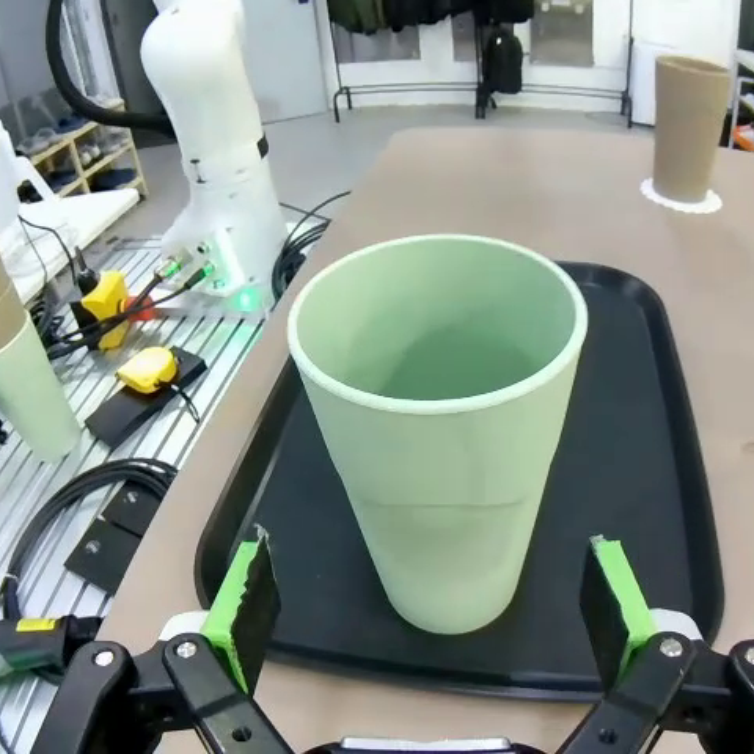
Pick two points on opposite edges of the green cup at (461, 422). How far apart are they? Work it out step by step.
Real size ~ 7.3 cm
Opposite edges: (338, 469), (572, 381)
Size in the image = sqrt((572 - 338)**2 + (469 - 381)**2) = 250 px
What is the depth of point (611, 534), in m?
0.278
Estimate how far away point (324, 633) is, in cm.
24.9
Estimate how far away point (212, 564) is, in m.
0.272
